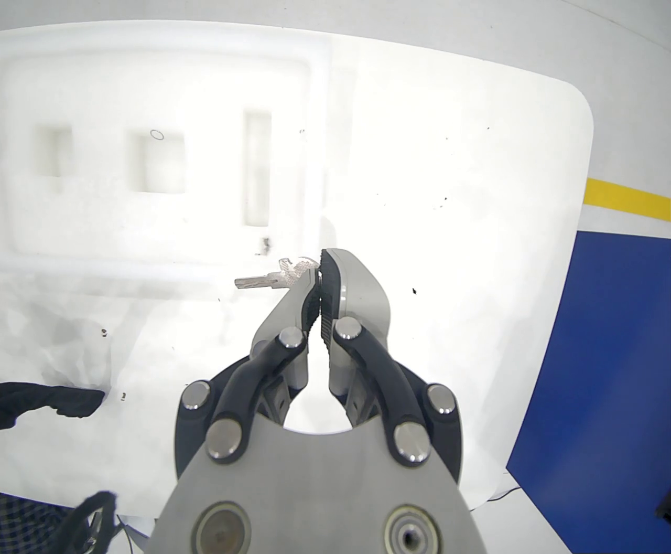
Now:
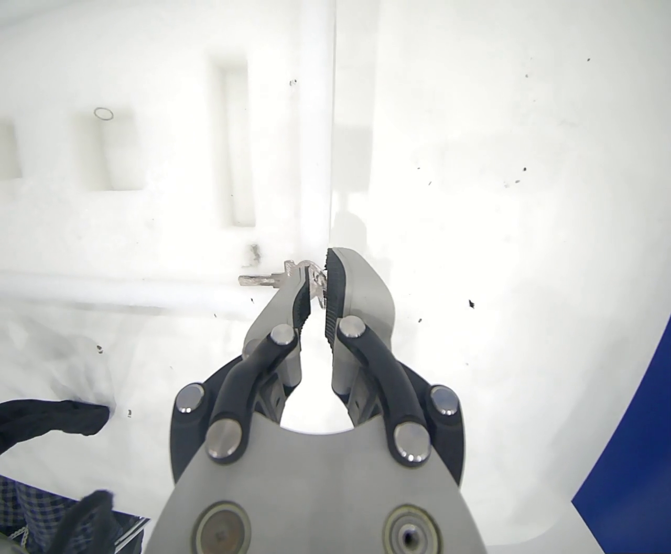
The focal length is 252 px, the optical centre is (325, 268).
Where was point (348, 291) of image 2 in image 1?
moved
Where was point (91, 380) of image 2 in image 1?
[89, 364]
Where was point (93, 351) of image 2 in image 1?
[96, 335]
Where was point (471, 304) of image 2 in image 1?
[413, 291]
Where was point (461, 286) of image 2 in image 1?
[406, 277]
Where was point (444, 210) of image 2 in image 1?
[397, 223]
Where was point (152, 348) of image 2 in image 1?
[157, 330]
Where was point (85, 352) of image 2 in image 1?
[88, 335]
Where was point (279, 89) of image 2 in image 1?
[291, 134]
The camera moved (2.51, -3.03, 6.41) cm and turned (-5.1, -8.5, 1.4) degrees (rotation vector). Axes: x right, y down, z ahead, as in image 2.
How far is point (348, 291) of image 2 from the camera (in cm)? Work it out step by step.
In image 1: it moved, so can't triangulate
Depth by eye: about 8.9 cm
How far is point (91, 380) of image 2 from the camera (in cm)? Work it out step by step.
In image 1: (89, 364)
Lens distortion: too large to triangulate
Depth by eye: about 25.2 cm
